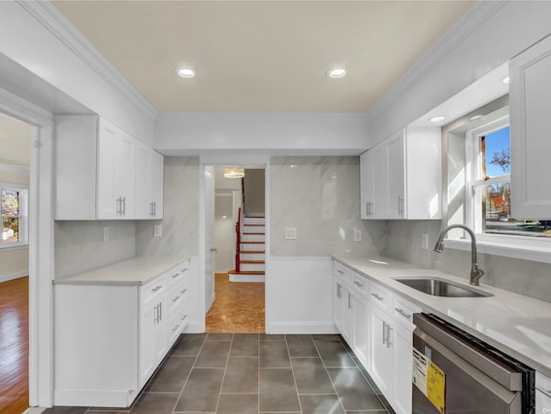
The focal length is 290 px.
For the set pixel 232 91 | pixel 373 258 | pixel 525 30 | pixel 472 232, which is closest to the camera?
pixel 525 30

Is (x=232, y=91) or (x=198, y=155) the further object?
(x=198, y=155)

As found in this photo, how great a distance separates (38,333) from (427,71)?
3.45m

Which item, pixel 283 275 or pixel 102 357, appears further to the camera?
pixel 283 275

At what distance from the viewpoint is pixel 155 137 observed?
321 centimetres

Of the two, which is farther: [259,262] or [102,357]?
[259,262]

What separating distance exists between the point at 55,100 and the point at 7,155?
5.02 meters

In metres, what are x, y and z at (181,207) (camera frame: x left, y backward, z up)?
(1.17, -3.56, -0.01)

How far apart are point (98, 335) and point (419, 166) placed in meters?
2.91

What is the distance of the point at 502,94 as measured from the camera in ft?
6.22

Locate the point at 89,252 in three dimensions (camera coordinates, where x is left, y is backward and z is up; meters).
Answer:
(1.68, -2.54, -0.41)

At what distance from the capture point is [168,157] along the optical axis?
141 inches

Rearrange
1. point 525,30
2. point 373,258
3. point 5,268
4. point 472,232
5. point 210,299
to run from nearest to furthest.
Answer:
1. point 525,30
2. point 472,232
3. point 373,258
4. point 210,299
5. point 5,268

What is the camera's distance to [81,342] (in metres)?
2.09

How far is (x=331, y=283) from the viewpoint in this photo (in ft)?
11.7

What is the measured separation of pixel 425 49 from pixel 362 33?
1.69ft

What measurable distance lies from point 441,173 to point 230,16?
208cm

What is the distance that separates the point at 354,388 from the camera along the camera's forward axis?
239cm

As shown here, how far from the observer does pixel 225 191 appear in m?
7.56

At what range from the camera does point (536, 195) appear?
1.31 m

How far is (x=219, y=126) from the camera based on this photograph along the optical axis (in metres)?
3.23

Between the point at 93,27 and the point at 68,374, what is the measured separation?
2.39 m

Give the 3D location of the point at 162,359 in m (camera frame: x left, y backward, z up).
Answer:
(1.04, -2.61, -1.39)
